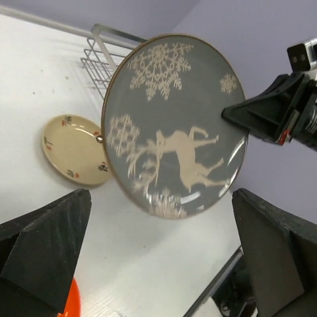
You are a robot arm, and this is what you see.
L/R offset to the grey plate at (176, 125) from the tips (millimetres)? right: 12
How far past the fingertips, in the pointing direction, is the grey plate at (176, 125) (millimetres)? 143
